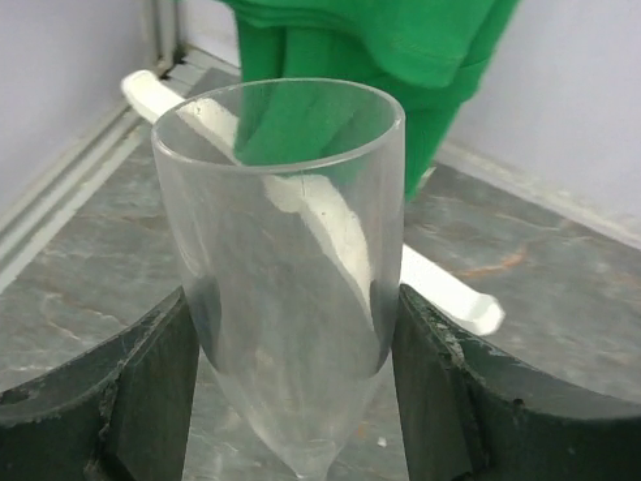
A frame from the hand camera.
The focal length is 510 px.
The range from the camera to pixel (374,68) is 26.4 cm.
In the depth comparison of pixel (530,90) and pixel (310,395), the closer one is pixel (310,395).
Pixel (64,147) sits 45.4 cm from the camera.
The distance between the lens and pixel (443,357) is 9.3 cm.
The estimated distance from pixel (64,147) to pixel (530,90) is 40.8 cm.
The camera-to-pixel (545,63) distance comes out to 39.2 cm.
